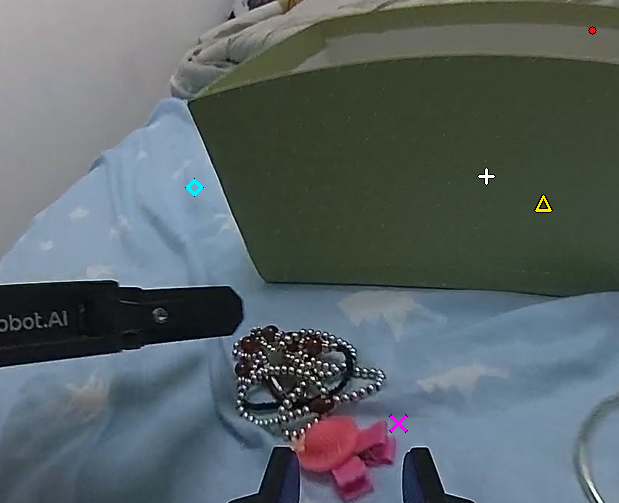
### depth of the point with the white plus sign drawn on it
About 16.4 cm.

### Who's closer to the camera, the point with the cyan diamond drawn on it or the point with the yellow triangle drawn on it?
The point with the yellow triangle drawn on it.

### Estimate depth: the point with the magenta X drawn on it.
About 14.7 cm.

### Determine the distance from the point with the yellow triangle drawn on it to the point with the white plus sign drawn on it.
About 2.5 cm.

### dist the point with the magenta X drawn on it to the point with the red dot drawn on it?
About 27.7 cm.

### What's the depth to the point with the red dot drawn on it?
About 23.5 cm.

